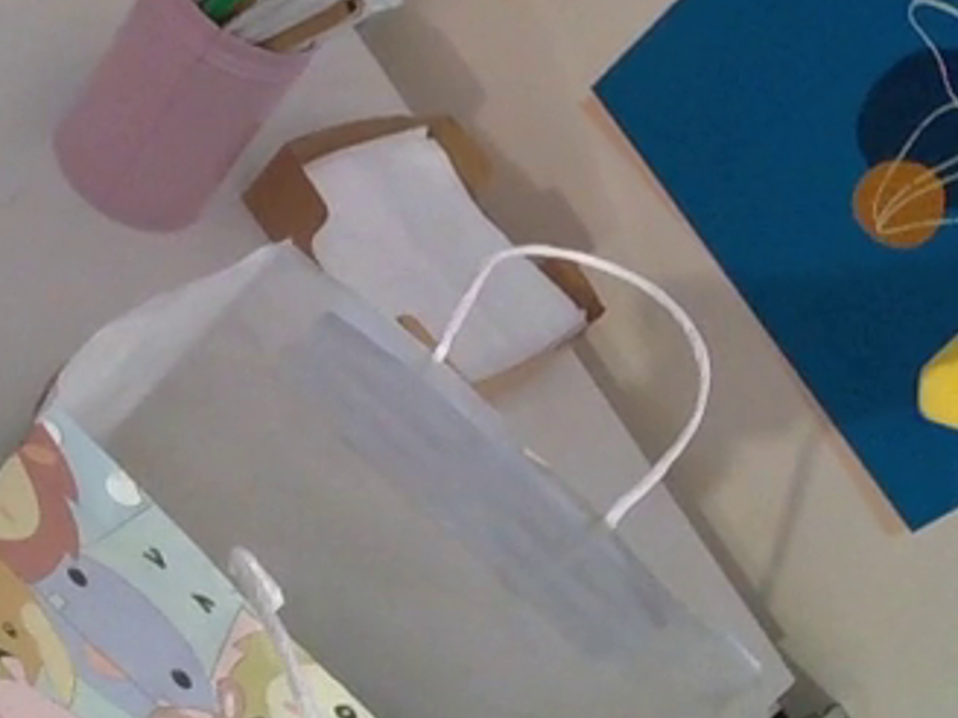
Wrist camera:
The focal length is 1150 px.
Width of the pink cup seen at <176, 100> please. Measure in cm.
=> 9.5 cm
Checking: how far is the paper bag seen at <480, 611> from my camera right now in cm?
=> 39.4 cm
